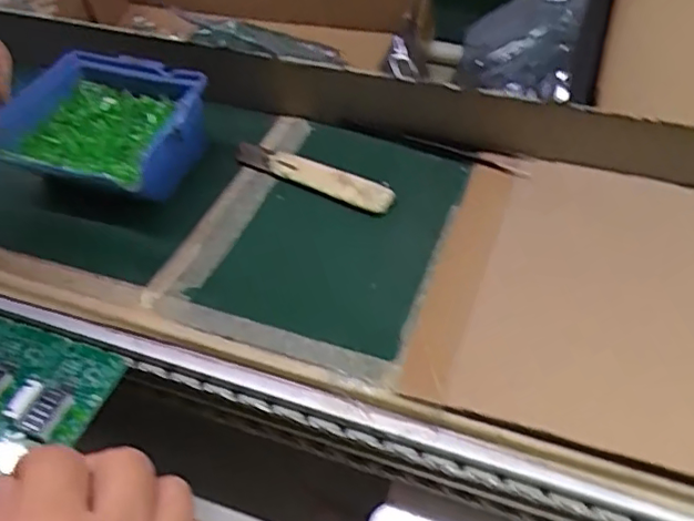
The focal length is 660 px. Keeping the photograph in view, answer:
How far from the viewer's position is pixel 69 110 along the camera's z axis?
0.449 meters

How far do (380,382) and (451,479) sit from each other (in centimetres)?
5.6

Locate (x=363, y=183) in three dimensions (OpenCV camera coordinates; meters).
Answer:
(0.010, -0.048, 0.412)

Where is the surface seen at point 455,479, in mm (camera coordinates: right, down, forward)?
(50, 101, 307)

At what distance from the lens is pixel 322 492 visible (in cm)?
38.7

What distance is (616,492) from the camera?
0.283m

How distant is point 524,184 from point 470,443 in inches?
6.82

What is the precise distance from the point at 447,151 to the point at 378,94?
0.191 feet

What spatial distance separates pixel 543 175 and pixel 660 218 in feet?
0.234

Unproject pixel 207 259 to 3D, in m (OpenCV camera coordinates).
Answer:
(-0.078, 0.000, 0.371)

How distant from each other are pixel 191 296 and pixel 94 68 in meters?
0.207

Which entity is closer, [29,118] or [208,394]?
[208,394]

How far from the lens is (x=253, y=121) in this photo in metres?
0.481

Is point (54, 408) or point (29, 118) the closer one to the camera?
point (54, 408)

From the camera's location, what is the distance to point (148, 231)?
40.3 centimetres

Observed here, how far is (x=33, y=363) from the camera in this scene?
352 millimetres

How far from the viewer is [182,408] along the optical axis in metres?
0.374

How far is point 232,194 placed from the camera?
41.8 cm

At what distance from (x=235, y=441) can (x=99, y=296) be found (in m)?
0.115

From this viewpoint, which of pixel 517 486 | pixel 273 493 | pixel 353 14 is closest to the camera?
pixel 517 486

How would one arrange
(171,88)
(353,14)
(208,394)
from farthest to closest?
(353,14), (171,88), (208,394)

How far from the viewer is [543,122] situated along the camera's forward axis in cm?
39.9
